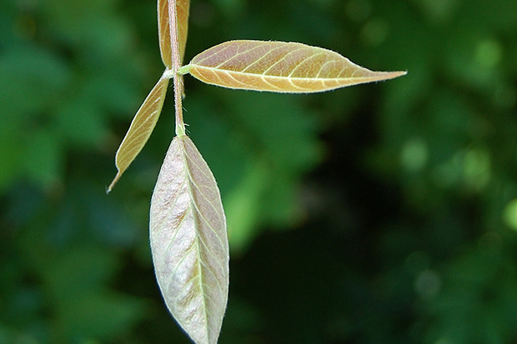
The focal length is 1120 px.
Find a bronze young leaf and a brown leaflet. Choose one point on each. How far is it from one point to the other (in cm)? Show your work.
Bronze young leaf: pixel (279, 67), depth ≈ 21.4 cm
Brown leaflet: pixel (192, 247), depth ≈ 20.0 cm
Offset across the image ≈ 3.5 cm
Depth offset = 21.4 - 20.0 = 1.4 cm
Distance = √(offset across the image² + depth offset²) = √(3.5² + 1.4²) = 3.8 cm
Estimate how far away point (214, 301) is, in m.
0.197
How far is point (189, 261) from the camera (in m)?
0.199
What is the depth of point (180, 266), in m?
0.199
